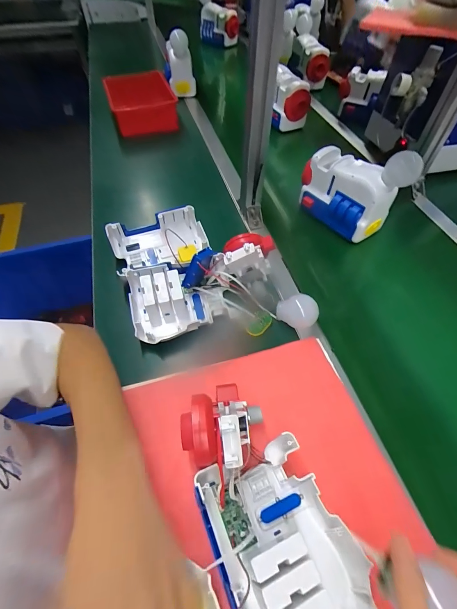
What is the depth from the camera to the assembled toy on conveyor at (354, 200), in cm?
61.9
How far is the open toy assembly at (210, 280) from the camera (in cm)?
56.9
